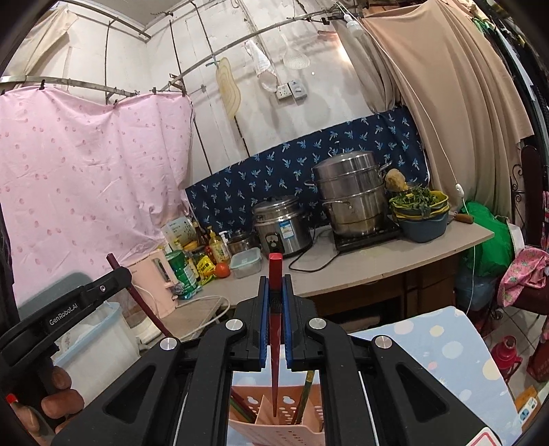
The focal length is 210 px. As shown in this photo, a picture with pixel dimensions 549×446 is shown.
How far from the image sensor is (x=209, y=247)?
1141 millimetres

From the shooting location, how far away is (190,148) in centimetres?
129.4

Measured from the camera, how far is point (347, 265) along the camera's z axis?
72.8 cm

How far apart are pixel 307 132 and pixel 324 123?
11.7 cm

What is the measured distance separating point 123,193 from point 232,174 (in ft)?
2.067

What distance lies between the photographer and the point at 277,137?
1.194 meters

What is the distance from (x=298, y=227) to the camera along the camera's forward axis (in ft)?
3.152

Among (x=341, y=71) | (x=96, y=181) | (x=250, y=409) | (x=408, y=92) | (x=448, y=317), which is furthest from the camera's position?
(x=341, y=71)

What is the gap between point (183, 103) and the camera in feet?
3.692

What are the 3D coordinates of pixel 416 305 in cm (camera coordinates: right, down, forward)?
(60.9, 32.4, 73.2)

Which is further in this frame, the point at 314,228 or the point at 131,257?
the point at 314,228

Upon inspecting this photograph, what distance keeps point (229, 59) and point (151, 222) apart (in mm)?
1177

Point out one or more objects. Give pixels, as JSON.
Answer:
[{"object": "red chopstick", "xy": [275, 329]}, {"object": "dotted blue cloth", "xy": [446, 357]}]

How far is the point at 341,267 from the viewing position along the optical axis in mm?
723

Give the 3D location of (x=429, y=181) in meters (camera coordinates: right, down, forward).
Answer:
(0.793, -0.254, 0.866)

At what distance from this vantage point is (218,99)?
1.176m

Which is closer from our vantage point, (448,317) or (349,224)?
(448,317)

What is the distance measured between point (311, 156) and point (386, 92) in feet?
1.937
